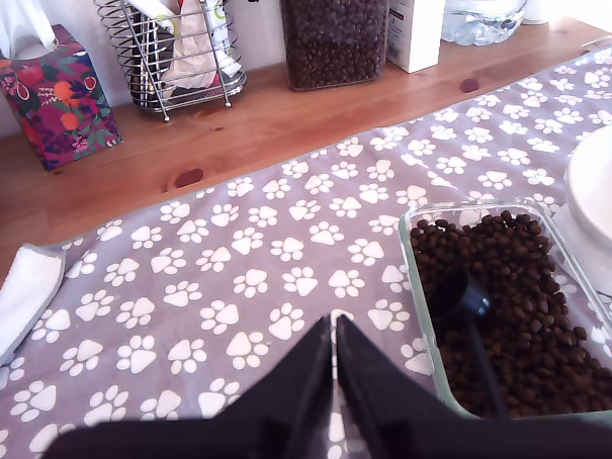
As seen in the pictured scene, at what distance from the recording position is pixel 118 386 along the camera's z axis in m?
0.351

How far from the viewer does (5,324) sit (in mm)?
387

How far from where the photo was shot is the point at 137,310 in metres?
0.401

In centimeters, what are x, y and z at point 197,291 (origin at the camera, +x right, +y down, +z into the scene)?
(-9.6, 5.5, 41.0)

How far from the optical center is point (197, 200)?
50.0 centimetres

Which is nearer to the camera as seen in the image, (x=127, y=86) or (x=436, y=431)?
(x=436, y=431)

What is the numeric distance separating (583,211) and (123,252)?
40.8 centimetres

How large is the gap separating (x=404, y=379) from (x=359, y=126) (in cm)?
52.5

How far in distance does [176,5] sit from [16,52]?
187 millimetres

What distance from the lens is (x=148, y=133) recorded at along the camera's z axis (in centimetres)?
61.5

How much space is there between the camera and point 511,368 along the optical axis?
28.8cm

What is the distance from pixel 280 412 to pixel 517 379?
248 mm

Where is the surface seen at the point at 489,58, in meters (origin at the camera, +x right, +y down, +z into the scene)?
(0.280, -0.262, 0.697)

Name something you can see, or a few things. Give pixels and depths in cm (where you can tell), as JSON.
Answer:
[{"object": "wooden desk", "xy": [290, 123], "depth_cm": 60.8}, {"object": "glass dish", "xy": [421, 315]}, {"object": "paw-print cloth", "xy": [250, 274], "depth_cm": 42.1}, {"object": "black plastic spoon", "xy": [467, 322], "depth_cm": 31.3}, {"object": "cat food", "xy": [513, 284], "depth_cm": 34.4}]

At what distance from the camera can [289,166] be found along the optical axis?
535mm

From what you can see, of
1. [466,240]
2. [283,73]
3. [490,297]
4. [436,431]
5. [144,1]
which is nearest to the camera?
[436,431]

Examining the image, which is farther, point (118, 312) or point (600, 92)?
point (600, 92)

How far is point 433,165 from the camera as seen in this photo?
1.693ft
